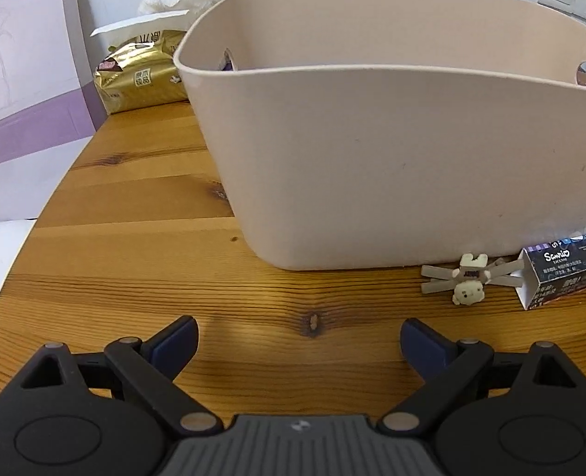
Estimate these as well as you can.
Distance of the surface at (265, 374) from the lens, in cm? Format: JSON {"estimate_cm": 15.5}
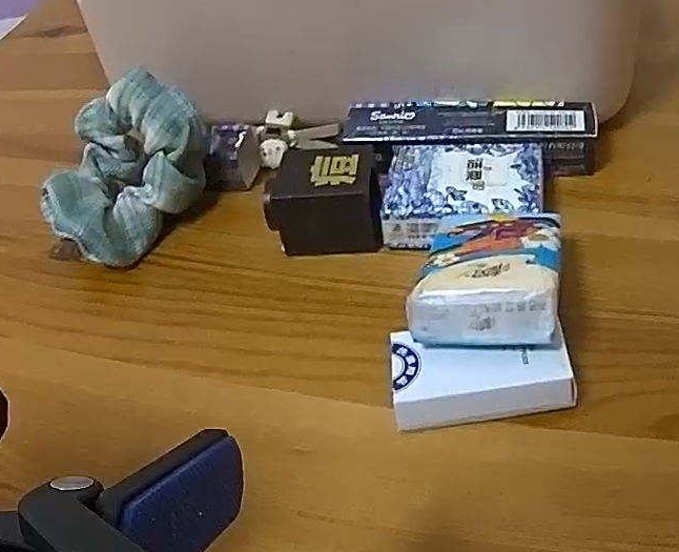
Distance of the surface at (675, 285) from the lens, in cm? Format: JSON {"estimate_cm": 28.3}
